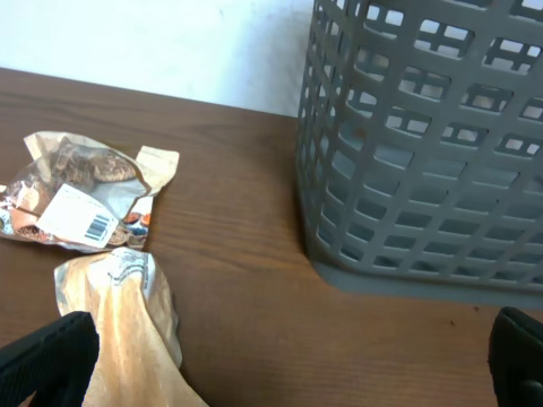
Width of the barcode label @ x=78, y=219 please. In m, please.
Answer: 0.05 metres
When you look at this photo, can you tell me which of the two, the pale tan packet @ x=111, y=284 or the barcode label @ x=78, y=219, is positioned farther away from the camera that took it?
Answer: the barcode label
